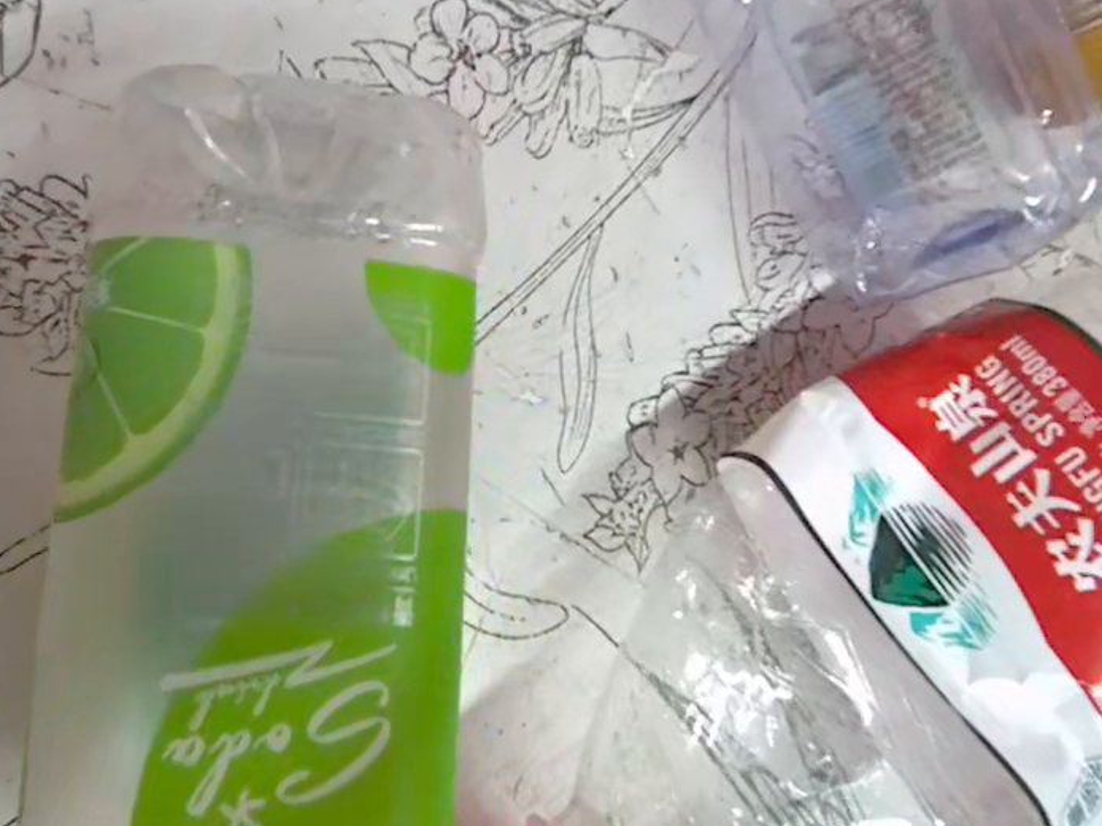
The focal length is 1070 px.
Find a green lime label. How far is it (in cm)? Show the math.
Location: (307, 741)
Opposite edges: (165, 677), (458, 690)
Apparent size = √((458 − 165)² + (690 − 677)²) = 293 px
Physical size ≈ 3.8 cm
Depth = focal length × physical size ÷ apparent size = 1070 × 3.8 ÷ 293 = 13.9 cm
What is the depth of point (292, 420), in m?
0.14
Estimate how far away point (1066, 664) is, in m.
0.18
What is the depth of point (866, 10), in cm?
19.3
